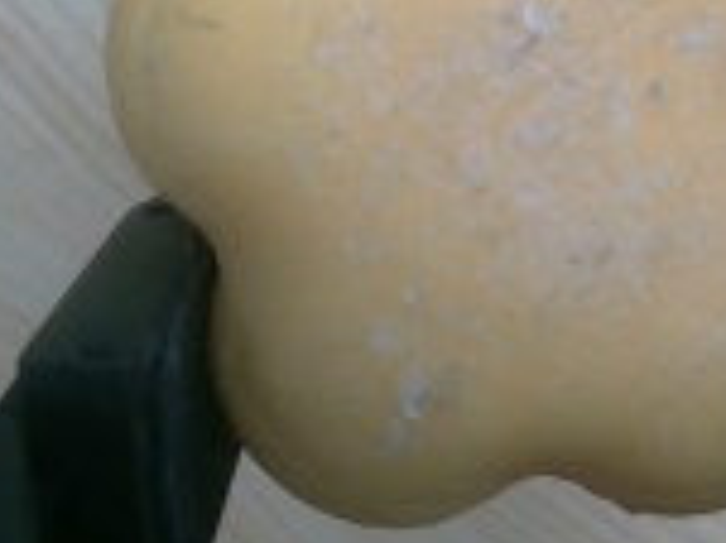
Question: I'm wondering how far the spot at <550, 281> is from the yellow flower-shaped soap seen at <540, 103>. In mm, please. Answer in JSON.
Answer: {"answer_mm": 12}

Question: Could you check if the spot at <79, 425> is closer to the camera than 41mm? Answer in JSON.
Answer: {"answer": false}

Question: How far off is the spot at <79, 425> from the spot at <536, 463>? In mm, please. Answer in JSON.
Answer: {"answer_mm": 31}

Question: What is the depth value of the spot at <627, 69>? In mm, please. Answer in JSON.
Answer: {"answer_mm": 66}

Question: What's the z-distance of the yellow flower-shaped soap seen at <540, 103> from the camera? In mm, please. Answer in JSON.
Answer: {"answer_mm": 67}

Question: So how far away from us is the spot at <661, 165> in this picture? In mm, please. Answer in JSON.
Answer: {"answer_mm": 68}

